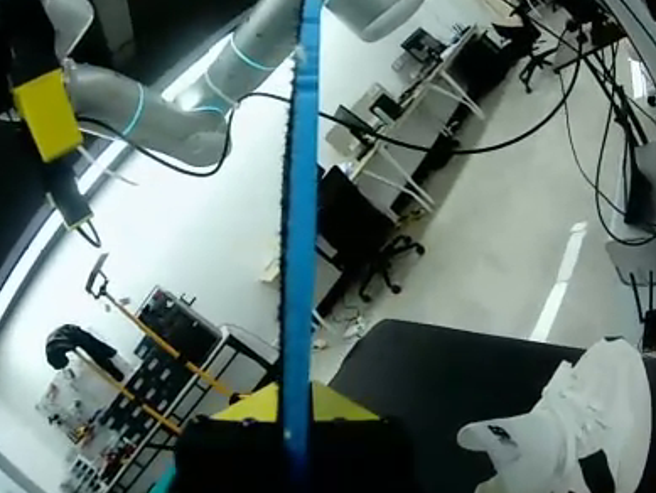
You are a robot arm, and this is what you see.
Tell me: pixel 191,367 or pixel 422,424, which is nearer the camera?
Answer: Pixel 422,424 is closer to the camera.
In this image, which is closer: pixel 16,453 or pixel 461,124?
Answer: Pixel 16,453 sits closer.
What distance separates pixel 543,110 from the camera? No need to be exact.
Answer: Somewhere near 2.4 m.
